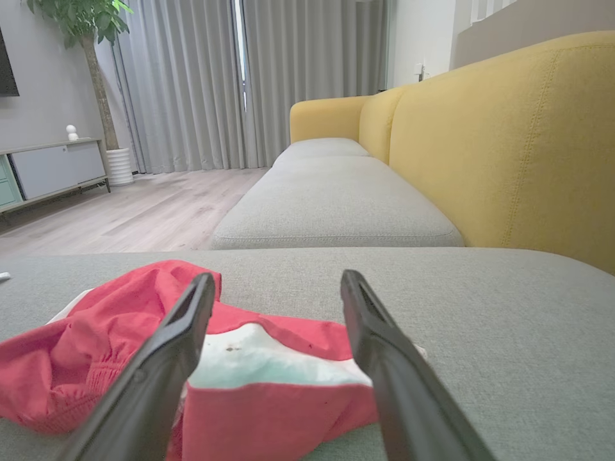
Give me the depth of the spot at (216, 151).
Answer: ~373.7 cm.
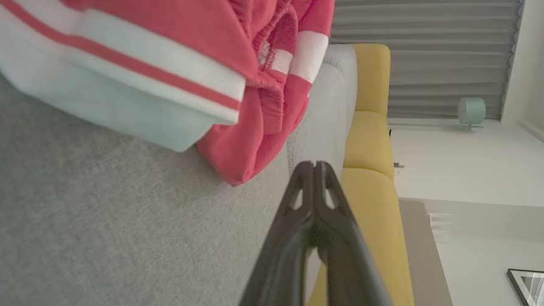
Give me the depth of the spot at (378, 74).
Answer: ~263.1 cm.
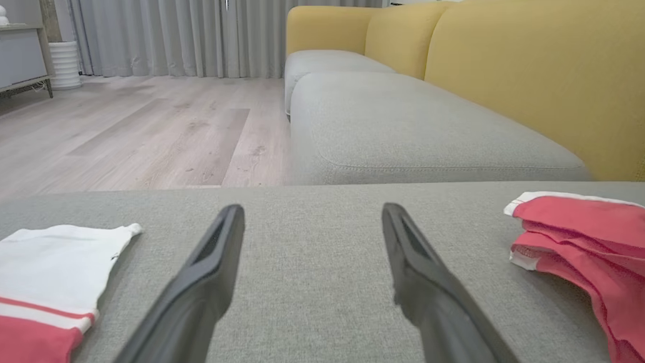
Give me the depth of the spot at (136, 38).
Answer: ~327.1 cm.
